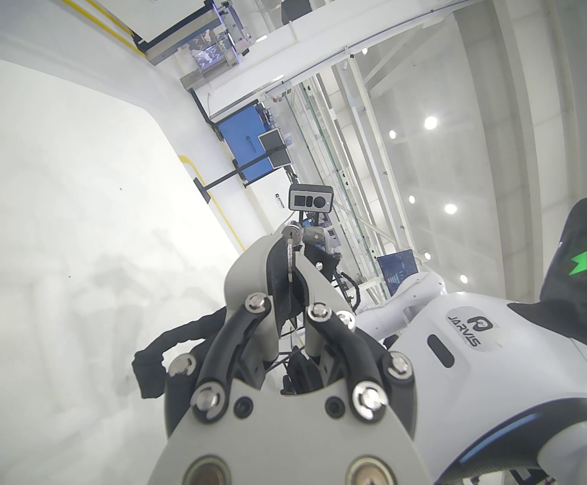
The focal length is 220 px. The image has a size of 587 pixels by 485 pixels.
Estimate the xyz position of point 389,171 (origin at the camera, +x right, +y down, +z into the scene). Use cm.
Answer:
(212.7, -167.9, 455.0)

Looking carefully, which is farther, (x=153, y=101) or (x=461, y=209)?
(x=461, y=209)

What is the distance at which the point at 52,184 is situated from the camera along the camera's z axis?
26.7 centimetres

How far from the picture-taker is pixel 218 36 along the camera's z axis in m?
3.147

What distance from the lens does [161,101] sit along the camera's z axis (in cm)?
251.6

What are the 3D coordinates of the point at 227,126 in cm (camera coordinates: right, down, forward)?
(-108.2, -218.7, 380.2)

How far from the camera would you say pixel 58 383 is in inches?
7.42

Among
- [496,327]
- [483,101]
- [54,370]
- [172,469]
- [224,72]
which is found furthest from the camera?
[224,72]

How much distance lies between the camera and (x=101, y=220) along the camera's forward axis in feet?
1.054

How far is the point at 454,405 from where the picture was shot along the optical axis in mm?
305

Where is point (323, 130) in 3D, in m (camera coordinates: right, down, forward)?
(0.758, -2.628, 4.731)

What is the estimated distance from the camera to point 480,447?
0.920 feet

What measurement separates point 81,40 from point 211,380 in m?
2.858

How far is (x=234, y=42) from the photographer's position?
327.2 centimetres

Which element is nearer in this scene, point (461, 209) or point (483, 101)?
point (483, 101)

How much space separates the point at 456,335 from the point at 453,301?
85 millimetres

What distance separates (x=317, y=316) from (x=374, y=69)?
5474mm

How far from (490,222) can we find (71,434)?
5102 millimetres

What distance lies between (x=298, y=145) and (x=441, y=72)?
272.5 centimetres

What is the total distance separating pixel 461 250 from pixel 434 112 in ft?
8.747

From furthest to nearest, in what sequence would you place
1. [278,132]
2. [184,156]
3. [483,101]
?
[483,101] > [184,156] > [278,132]

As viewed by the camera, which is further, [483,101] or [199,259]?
[483,101]

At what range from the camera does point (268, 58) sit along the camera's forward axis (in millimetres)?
3405
